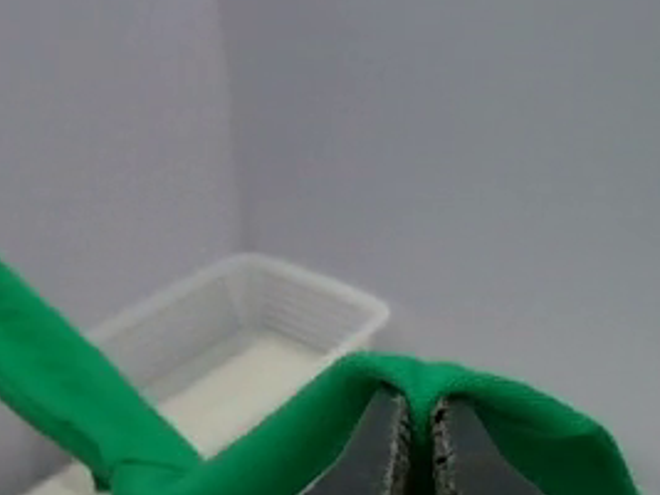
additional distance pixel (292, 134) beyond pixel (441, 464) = 102.7 cm.
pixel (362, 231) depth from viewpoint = 112.0 cm.
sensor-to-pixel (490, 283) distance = 102.0 cm.
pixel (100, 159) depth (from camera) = 107.9 cm.
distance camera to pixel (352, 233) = 113.5 cm.
